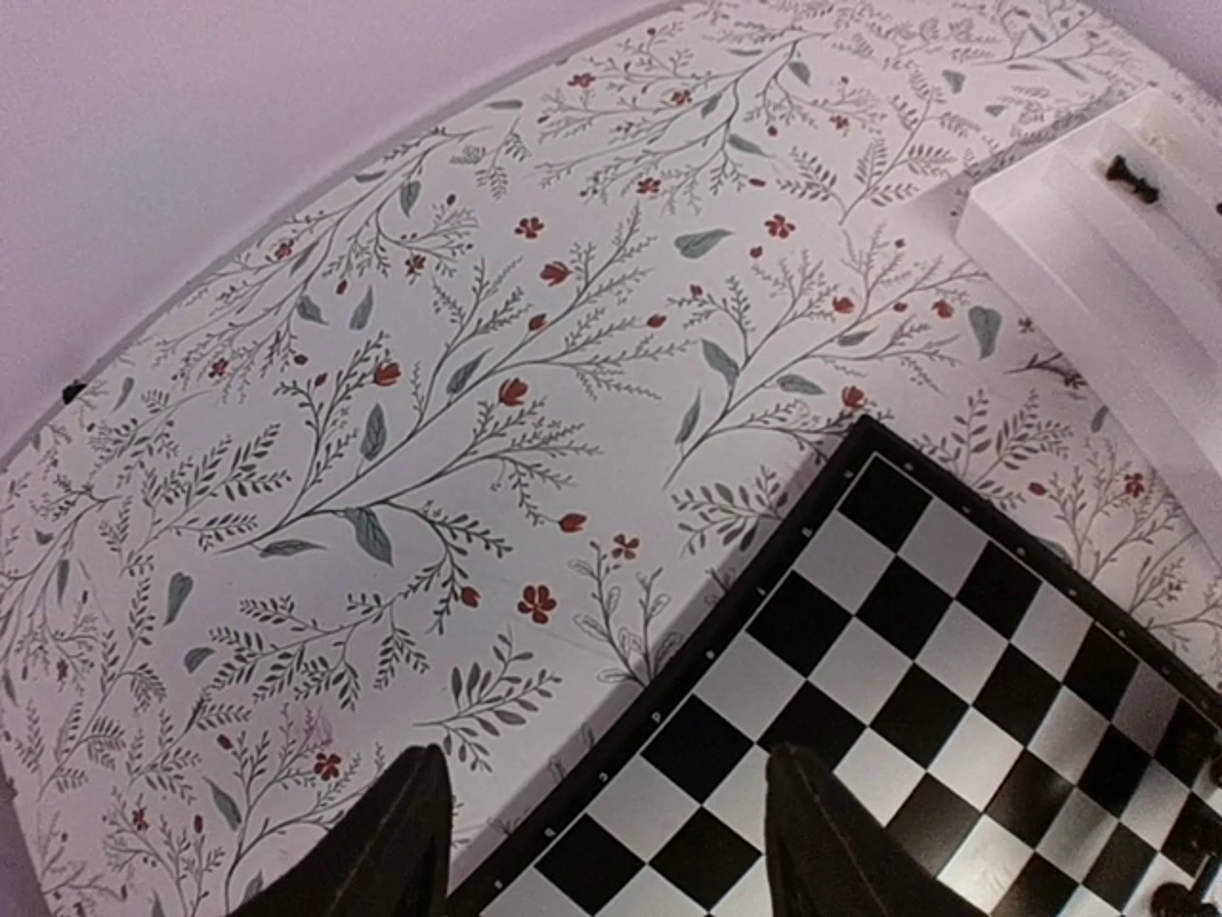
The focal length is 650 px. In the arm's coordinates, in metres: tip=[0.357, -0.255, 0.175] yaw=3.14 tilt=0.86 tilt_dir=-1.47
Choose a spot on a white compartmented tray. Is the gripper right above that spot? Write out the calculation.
White compartmented tray: at (1114, 272)
Where the gripper would land: (657, 743)
Offset right in the image: about 0.285 m
Offset up in the image: about 0.225 m
Image right, in the arm's axes = (cos(yaw), sin(yaw)) = (cos(3.14), sin(3.14)) = (-1.000, 0.002)
Image up, in the arm's axes = (-sin(yaw), cos(yaw)) = (-0.002, -1.000)
Move = offset right * image right + offset up * image up = 0.285 * (-1.000, 0.002) + 0.225 * (-0.002, -1.000) = (-0.285, -0.224) m
New position = tip + move = (0.357, -0.255) + (-0.285, -0.224) = (0.072, -0.479) m
Distance to move = sqrt((-0.285)^2 + (-0.224)^2) = 0.362 m
Lined up (within 0.02 m)? 0.362 >= 0.02, so no
